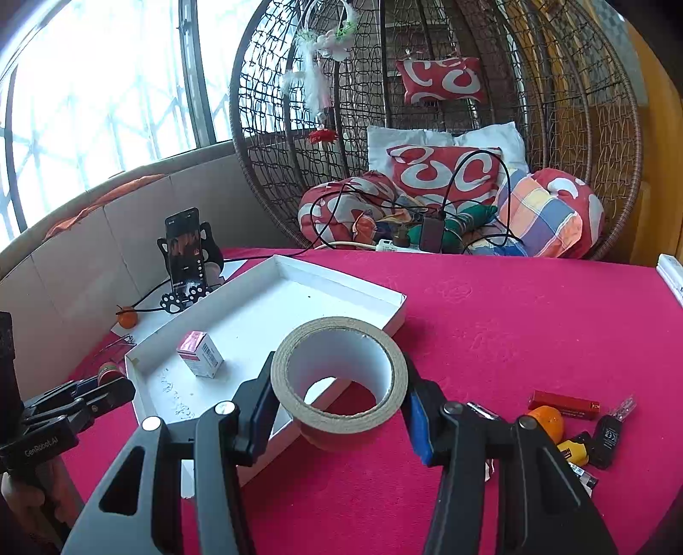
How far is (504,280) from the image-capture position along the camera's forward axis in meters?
0.337

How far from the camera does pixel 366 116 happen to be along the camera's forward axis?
826 mm

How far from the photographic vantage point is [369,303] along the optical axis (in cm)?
33.6

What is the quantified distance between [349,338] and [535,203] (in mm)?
545

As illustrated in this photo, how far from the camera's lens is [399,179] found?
2.469ft

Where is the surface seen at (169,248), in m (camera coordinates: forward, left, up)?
(0.402, 0.307, 0.072)

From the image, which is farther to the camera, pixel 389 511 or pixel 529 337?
pixel 529 337

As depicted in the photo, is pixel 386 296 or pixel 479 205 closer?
pixel 386 296

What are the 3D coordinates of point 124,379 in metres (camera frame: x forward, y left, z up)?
(0.137, 0.158, -0.067)

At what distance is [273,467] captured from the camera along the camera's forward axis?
18.4 centimetres

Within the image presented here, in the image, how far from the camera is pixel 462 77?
23.54 inches

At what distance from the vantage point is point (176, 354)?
1.044ft

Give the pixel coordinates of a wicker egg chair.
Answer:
[385,100]

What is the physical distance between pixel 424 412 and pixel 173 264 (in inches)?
18.37

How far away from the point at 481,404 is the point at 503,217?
51.5 centimetres

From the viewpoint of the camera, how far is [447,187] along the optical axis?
28.10 inches

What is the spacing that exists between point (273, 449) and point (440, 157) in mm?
856
